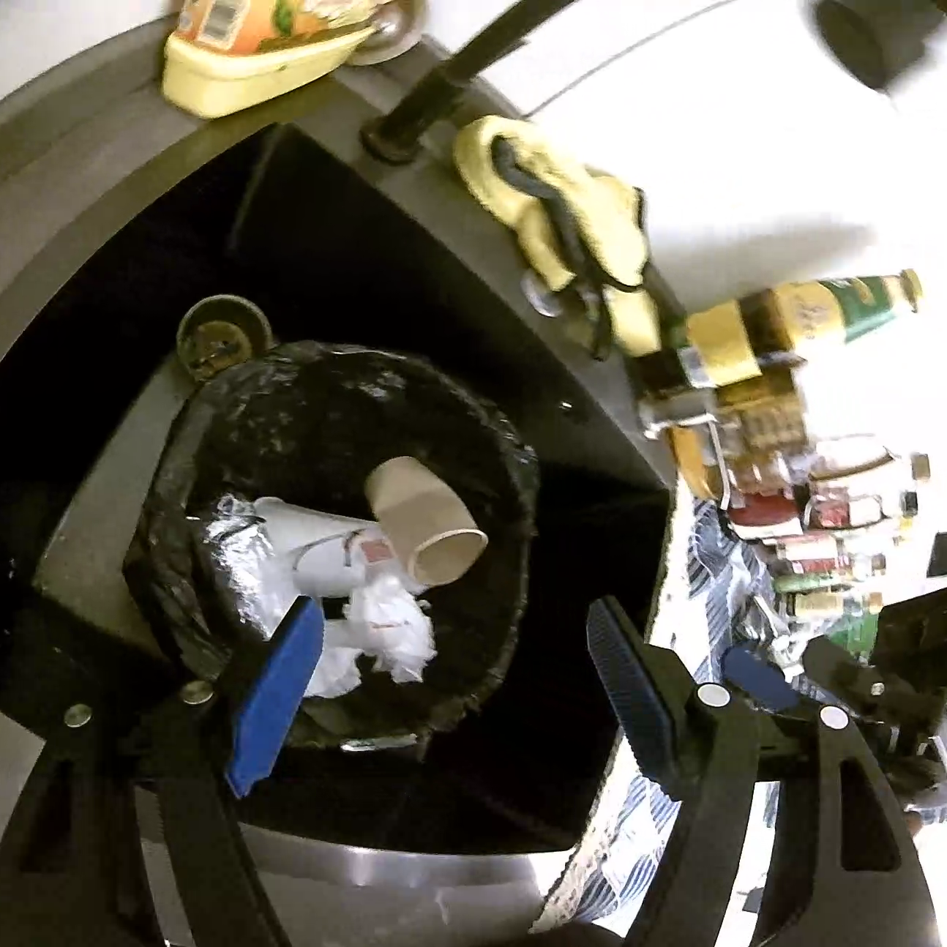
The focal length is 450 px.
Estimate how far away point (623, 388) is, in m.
0.333
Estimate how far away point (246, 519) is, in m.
0.249
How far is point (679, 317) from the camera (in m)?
0.338
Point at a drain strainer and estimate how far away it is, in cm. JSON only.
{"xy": [222, 339], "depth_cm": 31.9}
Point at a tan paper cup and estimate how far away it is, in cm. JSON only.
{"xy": [421, 519], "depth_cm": 30.4}
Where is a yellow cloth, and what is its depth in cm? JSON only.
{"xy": [567, 213], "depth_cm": 25.5}
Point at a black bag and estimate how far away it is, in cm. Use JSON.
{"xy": [508, 528], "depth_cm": 32.8}
